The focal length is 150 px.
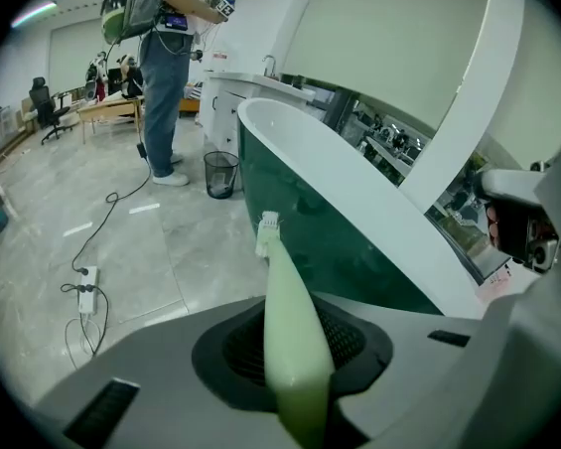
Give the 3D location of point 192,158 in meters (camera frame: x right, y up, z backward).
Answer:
(-0.862, 0.625, -1.270)

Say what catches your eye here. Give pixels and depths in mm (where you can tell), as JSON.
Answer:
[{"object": "handle", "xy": [289, 329]}, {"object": "waste bin", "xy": [220, 173], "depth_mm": 900}]

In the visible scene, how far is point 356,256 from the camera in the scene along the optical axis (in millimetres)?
320

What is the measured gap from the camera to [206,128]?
4.410 ft

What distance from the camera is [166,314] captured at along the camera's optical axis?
1.629 ft

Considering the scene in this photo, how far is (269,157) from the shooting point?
0.36 m

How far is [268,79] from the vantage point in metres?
0.61

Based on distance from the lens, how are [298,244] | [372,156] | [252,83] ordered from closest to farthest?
[298,244]
[252,83]
[372,156]

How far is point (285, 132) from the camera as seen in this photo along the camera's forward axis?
2.394ft

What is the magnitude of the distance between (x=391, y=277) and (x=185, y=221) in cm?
99.2

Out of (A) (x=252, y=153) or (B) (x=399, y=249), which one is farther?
(B) (x=399, y=249)

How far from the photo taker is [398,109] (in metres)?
0.61

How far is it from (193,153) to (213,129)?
363 millimetres

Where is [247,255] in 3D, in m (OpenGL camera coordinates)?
(-0.176, -0.169, -0.795)

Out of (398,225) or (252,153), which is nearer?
(252,153)

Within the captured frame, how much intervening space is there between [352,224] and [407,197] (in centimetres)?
66.3

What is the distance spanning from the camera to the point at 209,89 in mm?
1065

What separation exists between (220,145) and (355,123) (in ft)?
4.65
